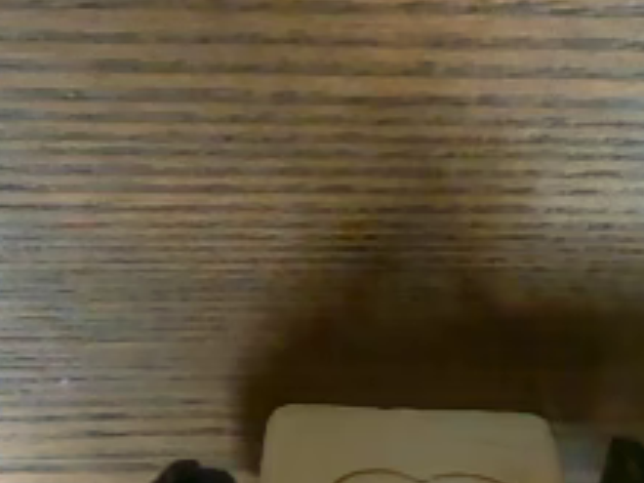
does the camera sit more than 5 centimetres from the point at (282, 417)
[A] No
[B] Yes
B
Estimate the camera's range to the point at (16, 390).
[A] 16.8 centimetres
[B] 6.1 centimetres
[C] 10.1 centimetres
C
What depth does the camera see the point at (121, 136) at?
[A] 8.7 centimetres
[B] 4.8 centimetres
[C] 1.4 centimetres
[D] 2.6 centimetres
A
Using depth, how far is the point at (16, 390) from the point at (370, 341)?
[A] 5.6 centimetres
[B] 3.7 centimetres
B
What depth does the camera see the point at (601, 130) at?
[A] 8.5 centimetres
[B] 27.7 centimetres
[C] 15.4 centimetres
A
Compute the depth of the point at (51, 200) in camera coordinates.
[A] 9.1 centimetres
[B] 36.2 centimetres
[C] 72.3 centimetres
[D] 18.1 centimetres
A
I need the actual distance from the point at (51, 200) to the point at (121, 136), not the on-screen one. I need it in cm.
1.0 centimetres
